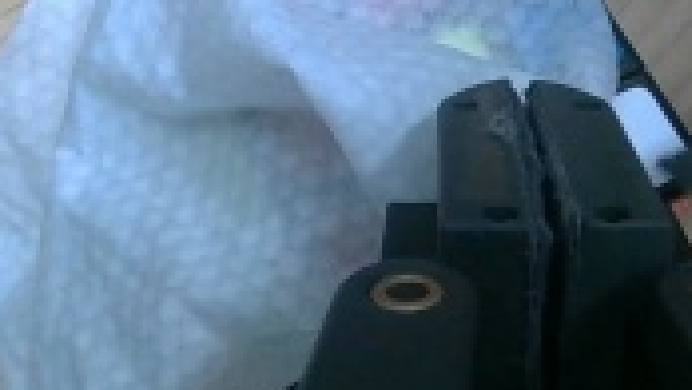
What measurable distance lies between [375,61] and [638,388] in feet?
0.14

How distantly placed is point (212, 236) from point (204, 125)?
0.02 metres

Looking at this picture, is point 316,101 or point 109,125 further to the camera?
point 109,125

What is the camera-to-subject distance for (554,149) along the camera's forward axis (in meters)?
0.09

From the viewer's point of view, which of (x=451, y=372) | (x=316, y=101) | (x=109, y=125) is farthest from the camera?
(x=109, y=125)

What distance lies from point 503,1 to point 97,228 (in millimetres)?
58

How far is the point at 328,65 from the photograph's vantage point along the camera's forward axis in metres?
0.09

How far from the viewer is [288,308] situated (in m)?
0.10

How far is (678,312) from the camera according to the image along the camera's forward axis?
0.219ft

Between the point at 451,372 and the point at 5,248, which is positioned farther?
the point at 5,248

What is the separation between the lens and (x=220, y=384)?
0.10 metres

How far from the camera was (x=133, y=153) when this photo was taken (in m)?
0.11

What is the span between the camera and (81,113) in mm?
112

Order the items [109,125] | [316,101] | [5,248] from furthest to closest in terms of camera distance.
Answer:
1. [5,248]
2. [109,125]
3. [316,101]

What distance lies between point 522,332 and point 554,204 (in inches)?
0.49

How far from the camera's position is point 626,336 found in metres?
0.07

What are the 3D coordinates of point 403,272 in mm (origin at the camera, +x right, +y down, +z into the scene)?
(5, 6, 74)

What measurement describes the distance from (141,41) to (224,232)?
2.6 cm

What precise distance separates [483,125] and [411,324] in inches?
1.17

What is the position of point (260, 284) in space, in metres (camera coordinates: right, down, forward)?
(-0.009, 0.010, 0.100)

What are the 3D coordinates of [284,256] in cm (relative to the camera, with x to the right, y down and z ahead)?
(-0.7, 0.7, 10.0)

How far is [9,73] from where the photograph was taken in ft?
0.44
